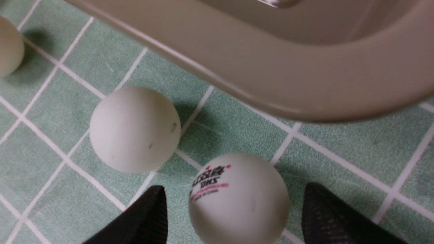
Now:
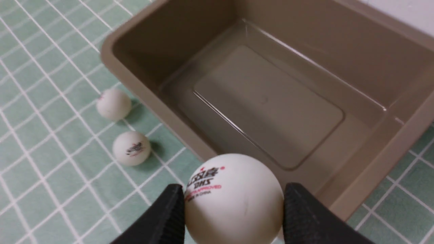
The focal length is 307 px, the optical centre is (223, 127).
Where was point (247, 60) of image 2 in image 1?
out of view
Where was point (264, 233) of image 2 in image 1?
on the gripper
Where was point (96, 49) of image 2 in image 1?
out of view
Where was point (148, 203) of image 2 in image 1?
[37, 139]
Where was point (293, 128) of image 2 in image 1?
out of view
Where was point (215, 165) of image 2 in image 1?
moved
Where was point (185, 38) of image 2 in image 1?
out of view
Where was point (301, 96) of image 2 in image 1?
out of view
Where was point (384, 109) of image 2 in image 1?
out of view
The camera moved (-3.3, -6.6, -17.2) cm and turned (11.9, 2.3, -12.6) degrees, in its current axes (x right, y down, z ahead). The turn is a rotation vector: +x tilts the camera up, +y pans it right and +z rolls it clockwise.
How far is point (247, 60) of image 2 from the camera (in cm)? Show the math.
Match in image 1: out of view, so can't triangulate
Estimated depth ≈ 41.7 cm
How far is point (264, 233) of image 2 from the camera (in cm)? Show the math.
Match in image 1: it moves with the camera, so can't triangulate
Estimated depth ≈ 10.2 cm
